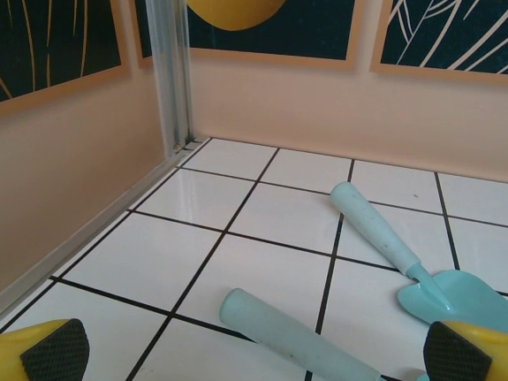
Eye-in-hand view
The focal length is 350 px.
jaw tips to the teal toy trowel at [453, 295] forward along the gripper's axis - 13.3 centimetres
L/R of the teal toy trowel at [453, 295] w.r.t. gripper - right
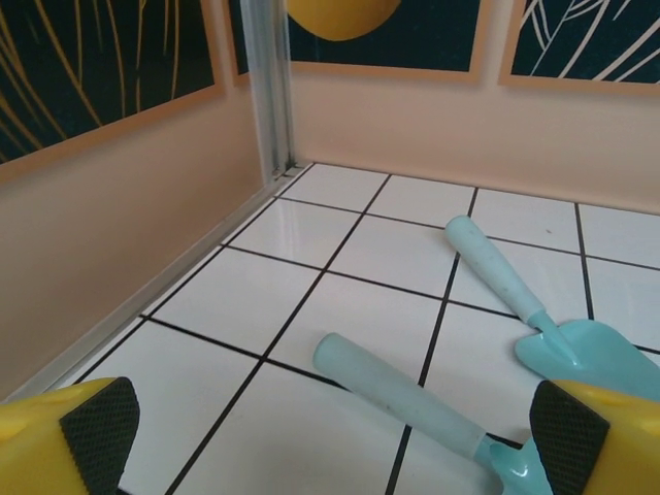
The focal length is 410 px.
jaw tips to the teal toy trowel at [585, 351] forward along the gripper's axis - 13.4 centimetres
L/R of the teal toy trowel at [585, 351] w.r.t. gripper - right
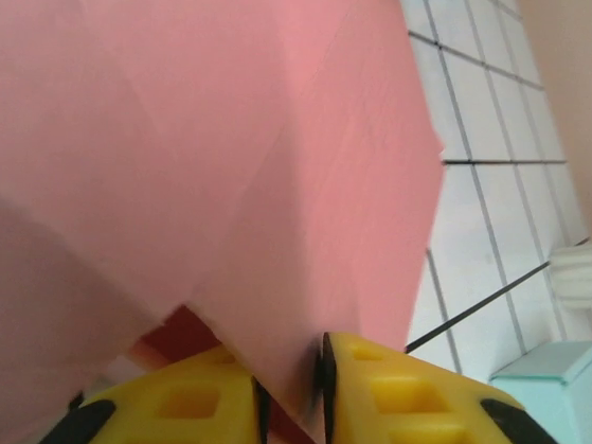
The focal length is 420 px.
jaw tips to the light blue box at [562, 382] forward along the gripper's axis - 9.9 centimetres
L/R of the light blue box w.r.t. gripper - right
